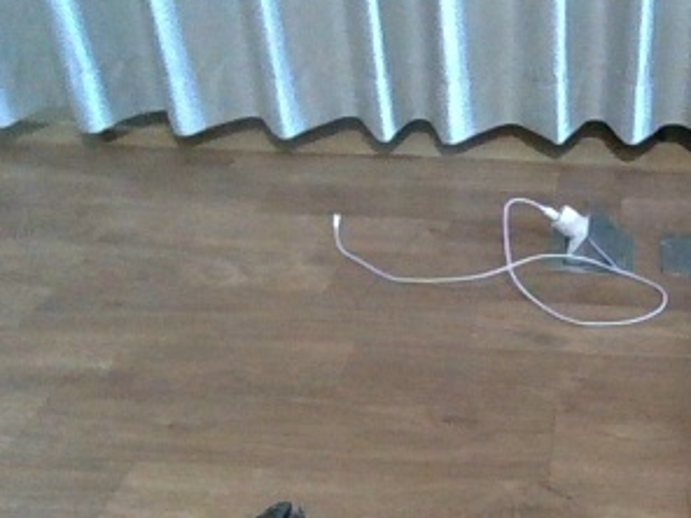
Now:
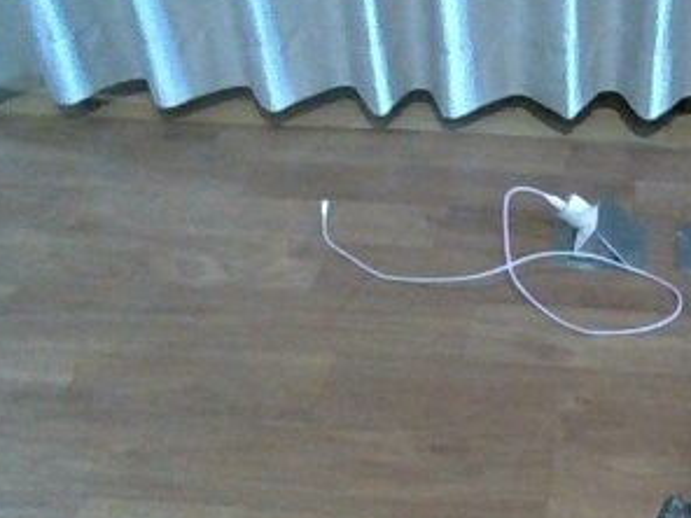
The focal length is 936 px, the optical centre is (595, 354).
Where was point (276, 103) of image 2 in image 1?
[287, 132]
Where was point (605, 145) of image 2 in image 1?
[592, 168]
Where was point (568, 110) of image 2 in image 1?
[558, 137]
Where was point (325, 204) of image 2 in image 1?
[336, 218]
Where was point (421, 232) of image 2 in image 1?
[426, 241]
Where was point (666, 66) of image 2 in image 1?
[647, 96]
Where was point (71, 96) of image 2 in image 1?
[95, 126]
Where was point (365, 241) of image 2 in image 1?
[375, 249]
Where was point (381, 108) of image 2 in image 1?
[385, 135]
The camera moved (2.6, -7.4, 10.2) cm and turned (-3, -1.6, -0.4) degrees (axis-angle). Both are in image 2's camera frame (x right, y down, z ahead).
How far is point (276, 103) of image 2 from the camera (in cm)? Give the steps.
Same point in image 1: (287, 132)
Lens distortion: small
Without the rotation = (287, 132) rotated by (3, 1.6, 0.4) degrees = (313, 80)
Shift in x = 313 - 276 = 37 px
Pixels from centre = 313 - 595 = -282 px
Depth = (focal length * move right - pixels from centre * move ahead) / shift = (936 * 2.6 - (-282) * 10.2) / 37 = (2433.6 - (-2876.4)) / 37 = 5310 / 37 = 143.5 cm
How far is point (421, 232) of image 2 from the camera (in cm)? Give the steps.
Same point in image 1: (426, 241)
Lens distortion: small
Without the rotation = (426, 241) rotated by (3, 1.6, 0.4) degrees = (453, 190)
Shift in y = 190 - 232 = -42 px
Pixels from centre = 190 - 354 = -164 px
Depth = (focal length * move down - pixels from centre * move ahead) / shift = (936 * (-7.4) - (-164) * 10.2) / (-42) = (-6926.4 - (-1672.8)) / (-42) = -5253.6 / (-42) = 125.1 cm
